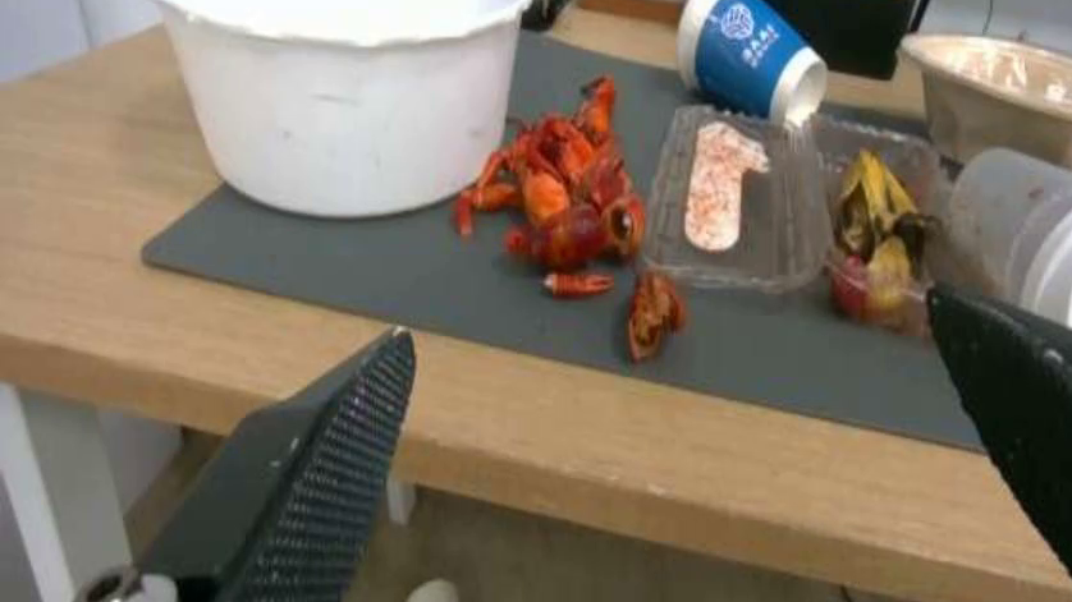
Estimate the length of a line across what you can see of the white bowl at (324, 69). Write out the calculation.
Actual size ≈ 16.4 cm
Edge pixels: (181, 69), (511, 69)
Apparent size = 511 - 181 = 330 px
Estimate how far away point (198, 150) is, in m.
0.37
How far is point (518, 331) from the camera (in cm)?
28.5
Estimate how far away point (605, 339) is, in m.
0.29
